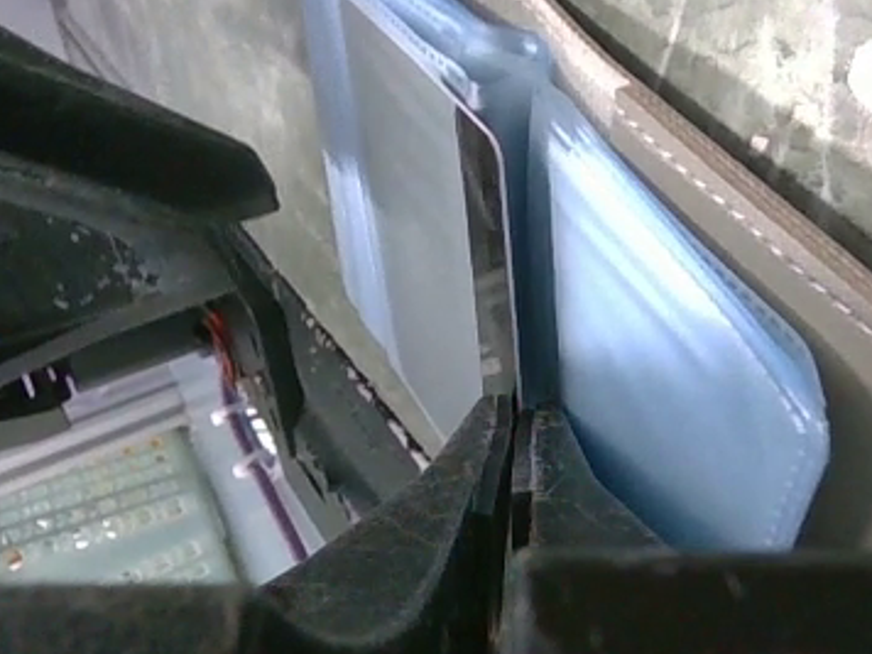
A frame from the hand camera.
- the card holder @ (691, 395) left/right from fingers (mm): 18 right
- distance camera to the card holder @ (691, 395) (mm): 108
